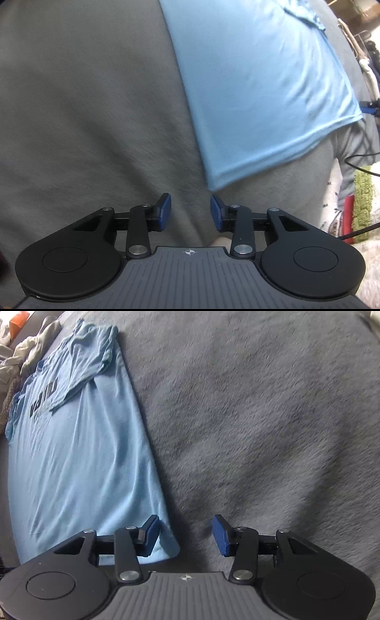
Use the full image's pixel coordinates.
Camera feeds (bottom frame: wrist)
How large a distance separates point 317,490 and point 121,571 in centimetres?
15.1

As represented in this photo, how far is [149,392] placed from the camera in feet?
0.708

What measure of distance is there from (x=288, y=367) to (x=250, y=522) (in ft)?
0.508

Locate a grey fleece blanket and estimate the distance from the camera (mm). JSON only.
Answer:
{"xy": [266, 411], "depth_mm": 161}

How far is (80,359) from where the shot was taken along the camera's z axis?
28.8 centimetres

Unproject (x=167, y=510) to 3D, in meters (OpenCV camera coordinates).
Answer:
(-0.021, 0.043, 0.181)

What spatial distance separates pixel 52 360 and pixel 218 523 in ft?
1.955

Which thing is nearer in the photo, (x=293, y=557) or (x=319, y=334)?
(x=293, y=557)

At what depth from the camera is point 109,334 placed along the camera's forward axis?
0.867 feet

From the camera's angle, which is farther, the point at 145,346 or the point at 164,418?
the point at 145,346

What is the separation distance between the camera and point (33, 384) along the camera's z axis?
1.361 ft

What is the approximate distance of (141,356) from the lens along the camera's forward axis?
0.235m

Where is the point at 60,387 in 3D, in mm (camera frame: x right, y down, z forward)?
(-262, -164, 310)

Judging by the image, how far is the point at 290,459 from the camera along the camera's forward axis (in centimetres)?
14.8

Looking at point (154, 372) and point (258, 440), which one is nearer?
point (258, 440)

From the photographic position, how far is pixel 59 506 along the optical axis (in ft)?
0.796

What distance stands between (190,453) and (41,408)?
0.392m

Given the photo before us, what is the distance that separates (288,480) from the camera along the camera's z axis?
0.146 meters
